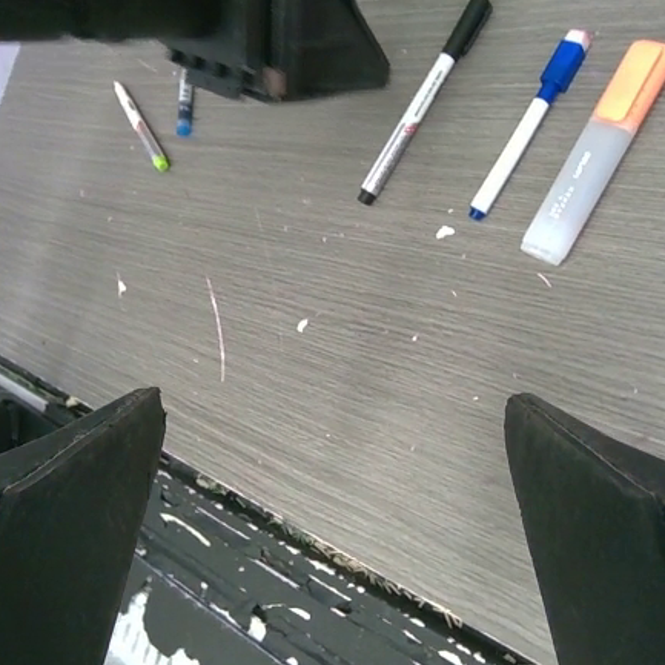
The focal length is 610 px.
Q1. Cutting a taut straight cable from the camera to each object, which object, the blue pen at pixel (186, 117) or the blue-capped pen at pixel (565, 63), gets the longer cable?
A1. the blue pen

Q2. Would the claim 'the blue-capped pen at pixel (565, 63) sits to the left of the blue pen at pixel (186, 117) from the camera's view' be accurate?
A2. no

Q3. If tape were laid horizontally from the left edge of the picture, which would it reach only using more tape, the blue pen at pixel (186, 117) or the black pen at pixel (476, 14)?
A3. the black pen

